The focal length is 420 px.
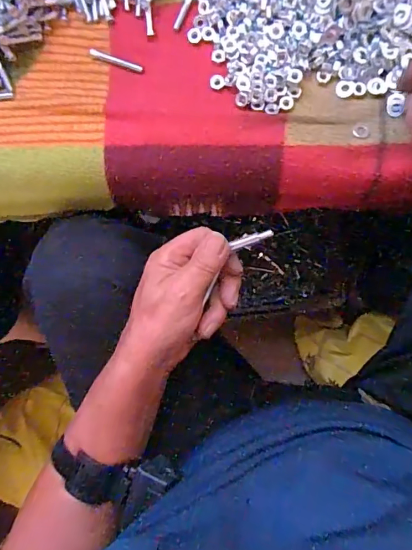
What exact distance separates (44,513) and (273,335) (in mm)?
467

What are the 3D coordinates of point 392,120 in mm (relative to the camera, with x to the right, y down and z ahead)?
(182, -150, 413)

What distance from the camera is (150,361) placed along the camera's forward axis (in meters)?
0.352

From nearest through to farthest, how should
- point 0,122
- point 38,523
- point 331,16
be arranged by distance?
point 38,523 → point 331,16 → point 0,122

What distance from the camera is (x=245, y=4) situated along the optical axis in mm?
409

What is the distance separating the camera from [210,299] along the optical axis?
0.380 meters

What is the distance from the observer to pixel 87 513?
14.29 inches

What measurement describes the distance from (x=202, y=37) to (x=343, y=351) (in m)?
0.545

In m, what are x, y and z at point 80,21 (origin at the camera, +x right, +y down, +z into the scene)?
(-0.131, -0.265, 0.442)

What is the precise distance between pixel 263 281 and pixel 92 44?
0.439m

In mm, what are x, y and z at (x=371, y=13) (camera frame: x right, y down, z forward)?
(156, -247, 399)

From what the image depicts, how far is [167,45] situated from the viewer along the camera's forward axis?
0.433 meters

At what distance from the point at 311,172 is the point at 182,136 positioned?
0.135m

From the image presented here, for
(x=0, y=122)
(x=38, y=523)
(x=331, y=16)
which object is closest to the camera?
(x=38, y=523)

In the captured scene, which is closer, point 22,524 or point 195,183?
point 22,524

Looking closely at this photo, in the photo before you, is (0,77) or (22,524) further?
(0,77)

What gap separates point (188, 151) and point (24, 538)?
0.382m

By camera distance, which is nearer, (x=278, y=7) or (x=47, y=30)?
(x=278, y=7)

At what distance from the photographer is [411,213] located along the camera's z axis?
0.441 m

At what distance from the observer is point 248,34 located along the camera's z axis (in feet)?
1.356

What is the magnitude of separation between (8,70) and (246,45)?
25.0 cm

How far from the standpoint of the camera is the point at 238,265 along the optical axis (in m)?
0.369

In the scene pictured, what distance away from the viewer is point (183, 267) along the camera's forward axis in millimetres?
358
